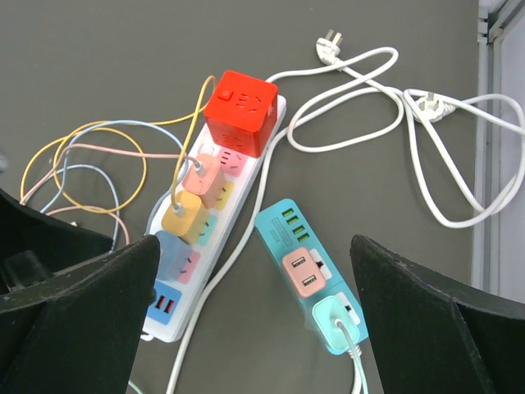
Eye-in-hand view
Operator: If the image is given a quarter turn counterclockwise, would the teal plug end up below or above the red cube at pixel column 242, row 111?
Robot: above
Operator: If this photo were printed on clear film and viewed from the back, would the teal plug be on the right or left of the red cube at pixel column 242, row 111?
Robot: left
